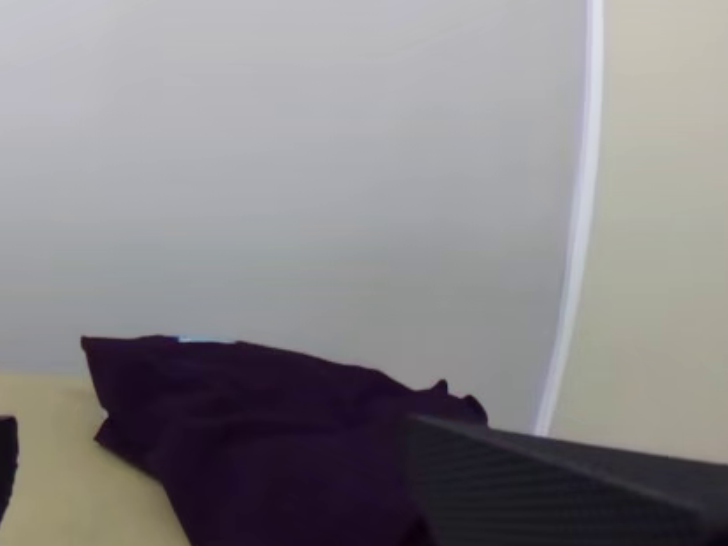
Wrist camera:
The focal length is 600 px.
What's the camera's distance to the surface at <157, 290>?
0.604 m
What's the camera's distance to the dark garment seen at <255, 459>?
0.335 m
What's the camera's distance to the surface at <58, 524>?
0.290 m
What's the camera's distance to the surface at <407, 43>?
0.645 m
What's the camera's distance to the surface at <178, 62>?
0.569 m
